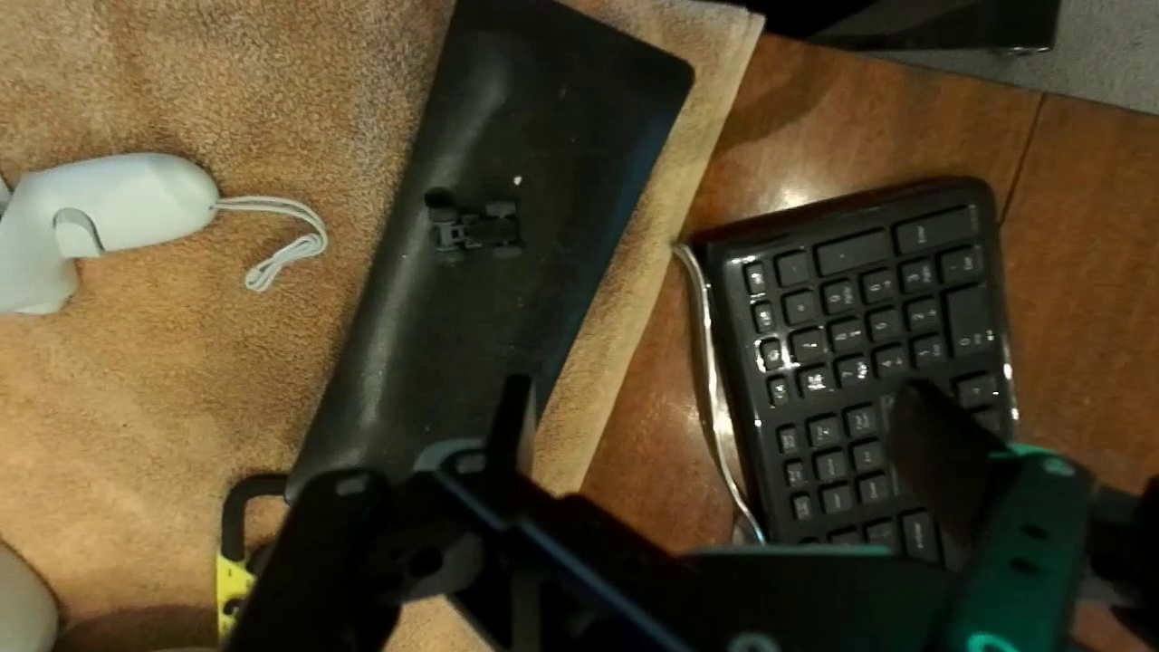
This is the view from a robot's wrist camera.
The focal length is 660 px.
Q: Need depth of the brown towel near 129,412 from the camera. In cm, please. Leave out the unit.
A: 33.6
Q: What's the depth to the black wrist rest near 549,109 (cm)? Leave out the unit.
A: 29.5
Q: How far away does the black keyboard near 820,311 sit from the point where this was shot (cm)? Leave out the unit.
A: 31.5
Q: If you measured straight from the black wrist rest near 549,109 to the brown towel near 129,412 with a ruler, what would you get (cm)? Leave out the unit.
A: 25.9
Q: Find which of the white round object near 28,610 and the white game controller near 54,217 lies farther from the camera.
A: white round object
